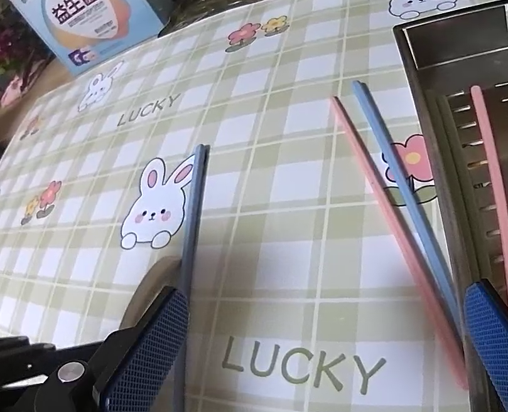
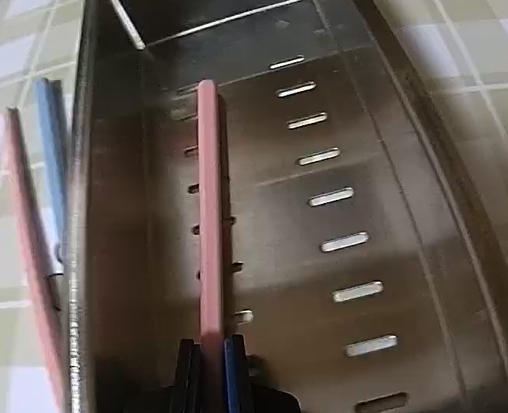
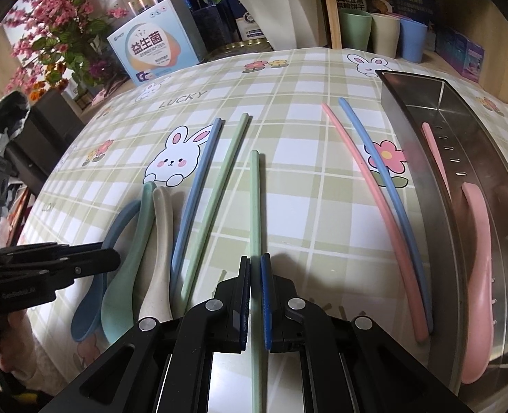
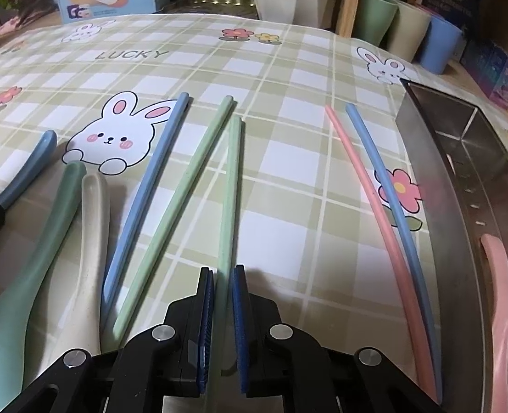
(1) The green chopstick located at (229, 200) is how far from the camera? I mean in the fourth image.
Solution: about 6.1 inches
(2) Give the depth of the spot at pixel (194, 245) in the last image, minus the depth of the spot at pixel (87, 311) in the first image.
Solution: -6.1 inches
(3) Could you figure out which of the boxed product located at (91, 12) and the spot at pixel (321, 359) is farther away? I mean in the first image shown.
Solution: the boxed product located at (91, 12)
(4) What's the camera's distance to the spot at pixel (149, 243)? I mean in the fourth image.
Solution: about 5.4 inches
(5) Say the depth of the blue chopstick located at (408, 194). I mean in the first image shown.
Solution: about 8.3 inches
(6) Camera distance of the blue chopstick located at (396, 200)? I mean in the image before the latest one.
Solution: about 4.9 inches
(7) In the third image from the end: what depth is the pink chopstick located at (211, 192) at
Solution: about 5.9 inches
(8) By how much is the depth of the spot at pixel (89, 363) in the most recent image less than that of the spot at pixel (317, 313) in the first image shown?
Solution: 5.8 inches
